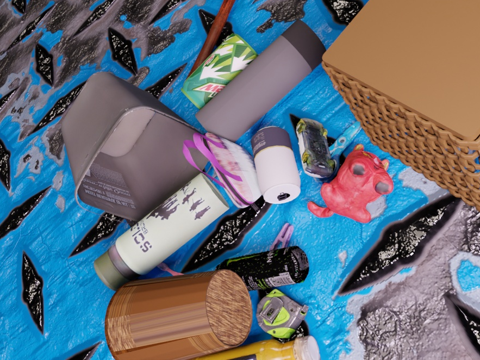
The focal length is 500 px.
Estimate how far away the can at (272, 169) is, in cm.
78.6
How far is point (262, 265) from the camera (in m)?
0.700
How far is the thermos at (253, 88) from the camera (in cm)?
86.3
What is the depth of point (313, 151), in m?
0.755
